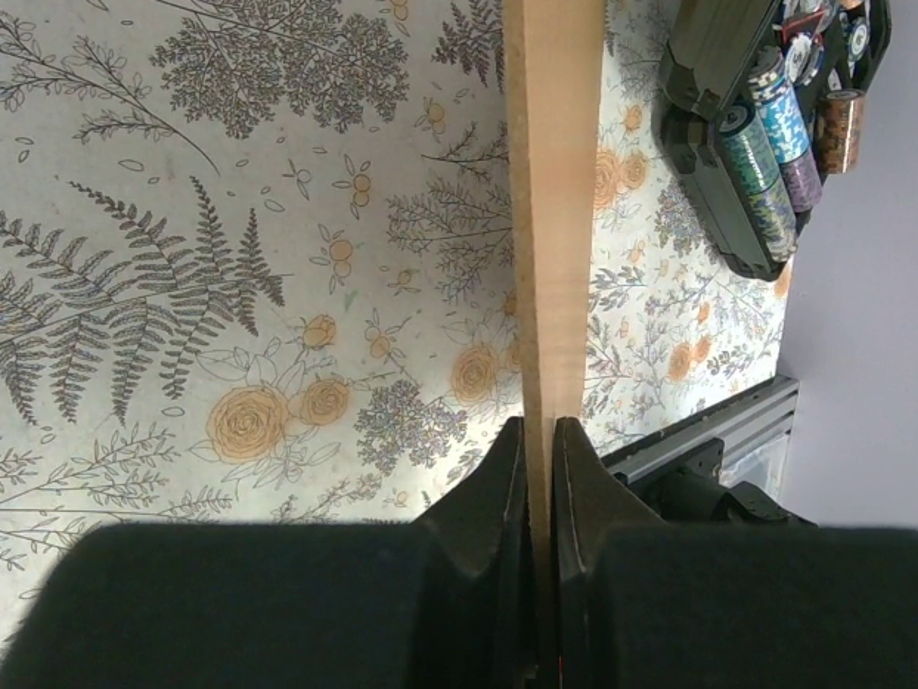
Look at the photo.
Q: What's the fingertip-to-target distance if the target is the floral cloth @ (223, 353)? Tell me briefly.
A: That's about 21.6 centimetres.
